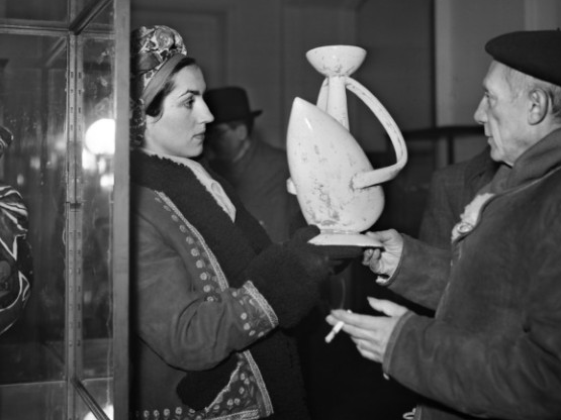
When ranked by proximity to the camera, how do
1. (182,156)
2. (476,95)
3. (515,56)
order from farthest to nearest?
(476,95) > (182,156) > (515,56)

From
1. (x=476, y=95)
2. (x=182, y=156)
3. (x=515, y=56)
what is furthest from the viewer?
(x=476, y=95)

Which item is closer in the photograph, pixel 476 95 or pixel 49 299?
pixel 49 299

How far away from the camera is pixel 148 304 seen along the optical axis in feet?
4.54

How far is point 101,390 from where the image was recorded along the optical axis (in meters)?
1.38

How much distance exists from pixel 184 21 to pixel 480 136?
298 centimetres

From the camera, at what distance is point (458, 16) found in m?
4.77

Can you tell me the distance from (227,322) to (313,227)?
0.80 feet

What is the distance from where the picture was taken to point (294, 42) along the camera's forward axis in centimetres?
667

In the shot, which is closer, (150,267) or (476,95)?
(150,267)

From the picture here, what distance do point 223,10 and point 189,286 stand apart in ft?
17.8

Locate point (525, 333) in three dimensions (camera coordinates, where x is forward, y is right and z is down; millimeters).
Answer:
(1231, 384, 194)

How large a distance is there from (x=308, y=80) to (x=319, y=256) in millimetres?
5346

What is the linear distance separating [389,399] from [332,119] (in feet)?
8.85

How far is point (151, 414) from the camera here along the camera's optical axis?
1.46 metres

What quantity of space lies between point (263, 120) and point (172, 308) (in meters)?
5.26

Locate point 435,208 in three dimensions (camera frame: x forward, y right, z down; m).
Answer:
(2.68, 0.53, -0.01)

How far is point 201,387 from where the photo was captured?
1.46m

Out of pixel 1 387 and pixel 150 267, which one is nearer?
pixel 150 267

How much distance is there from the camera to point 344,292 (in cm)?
481

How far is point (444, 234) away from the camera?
2.61 m

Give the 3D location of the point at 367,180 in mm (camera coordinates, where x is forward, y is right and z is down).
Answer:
(1435, 158, -54)

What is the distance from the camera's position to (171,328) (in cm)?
137
